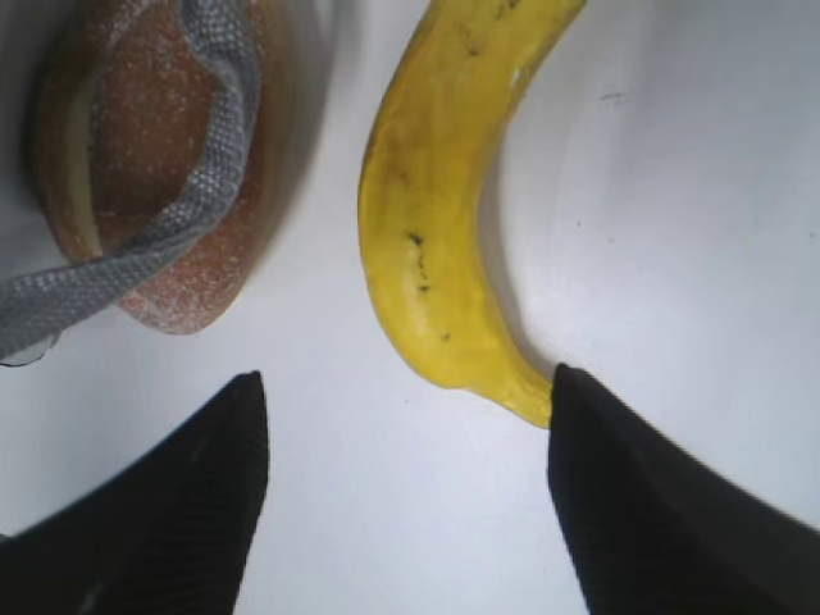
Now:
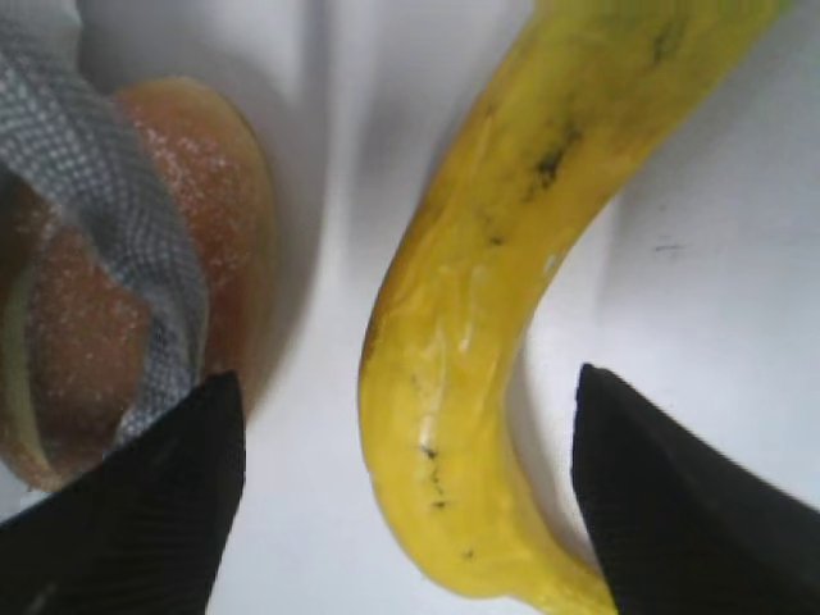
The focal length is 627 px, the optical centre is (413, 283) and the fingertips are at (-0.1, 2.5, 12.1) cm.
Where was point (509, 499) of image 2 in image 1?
[480, 291]
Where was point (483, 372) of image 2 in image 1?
[460, 170]
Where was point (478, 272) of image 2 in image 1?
[458, 80]
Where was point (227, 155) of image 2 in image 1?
out of view
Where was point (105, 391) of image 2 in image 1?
[156, 164]
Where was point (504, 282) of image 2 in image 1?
[478, 90]
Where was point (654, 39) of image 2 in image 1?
out of view
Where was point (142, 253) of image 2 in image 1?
[214, 32]
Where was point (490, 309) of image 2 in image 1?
[467, 113]
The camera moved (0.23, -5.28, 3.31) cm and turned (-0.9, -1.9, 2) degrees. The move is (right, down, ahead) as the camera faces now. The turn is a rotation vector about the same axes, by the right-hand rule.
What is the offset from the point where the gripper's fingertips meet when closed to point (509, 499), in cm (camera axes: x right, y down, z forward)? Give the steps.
In image 1: (480, 291)
Lens distortion: small
Corrected for the turn = (480, 291) rotated by (0.9, 1.9, -2) degrees = (501, 278)
Disparity in y = 278 - 499 = -221 px
Pixels from centre = 278 - 283 = -5 px
Depth = (focal length * move down - pixels from centre * move ahead) / disparity = (627 * (-5.28) - (-5) * 3.31) / (-221) = (-3310.56 - (-16.55)) / (-221) = -3294.01 / (-221) = 14.9 cm
Right of the camera = (x - centre x) * depth / focal length = (509 - 413) * 14.9 / 627 = 2.3 cm
Down from the camera = (y - centre y) * depth / focal length = (499 - 283) * 14.9 / 627 = 5.1 cm
Offset = (right, down, depth) - fingertips = (2.3, 5.1, 14.9) - (-0.1, 2.5, 12.1) = (2.4, 2.6, 2.8) cm
Between the fingers? no
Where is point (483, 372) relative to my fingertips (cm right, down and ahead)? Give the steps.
In image 1: (460, 170)
Lens distortion: small
Corrected for the turn = (460, 170) rotated by (0.9, 1.9, -2) degrees = (477, 158)
Disparity in y = 158 - 372 = -214 px
Pixels from centre = 158 - 283 = -125 px
Depth = (focal length * move down - pixels from centre * move ahead) / disparity = (627 * (-5.28) - (-125) * 3.31) / (-214) = (-3310.56 - (-413.75)) / (-214) = -2896.81 / (-214) = 13.5 cm
Right of the camera = (x - centre x) * depth / focal length = (483 - 413) * 13.5 / 627 = 1.5 cm
Down from the camera = (y - centre y) * depth / focal length = (372 - 283) * 13.5 / 627 = 1.9 cm
Offset = (right, down, depth) - fingertips = (1.5, 1.9, 13.5) - (-0.1, 2.5, 12.1) = (1.6, -0.6, 1.4) cm
Between the fingers? no
